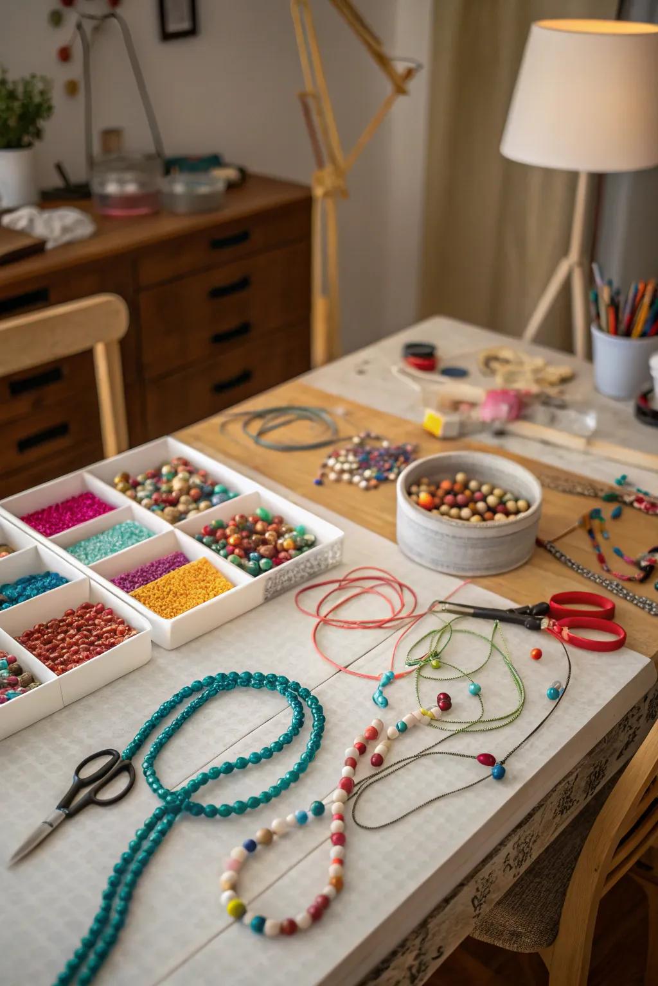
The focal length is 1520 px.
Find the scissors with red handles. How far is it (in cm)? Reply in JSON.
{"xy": [558, 617], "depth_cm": 123.8}
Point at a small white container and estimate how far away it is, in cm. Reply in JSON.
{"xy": [464, 535], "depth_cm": 126.4}
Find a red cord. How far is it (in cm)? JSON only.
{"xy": [364, 624], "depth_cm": 122.9}
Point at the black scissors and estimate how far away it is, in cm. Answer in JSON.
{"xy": [86, 798], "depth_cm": 105.7}
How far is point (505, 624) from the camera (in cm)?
123.1
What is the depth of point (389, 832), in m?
1.045
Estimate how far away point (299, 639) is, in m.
1.212
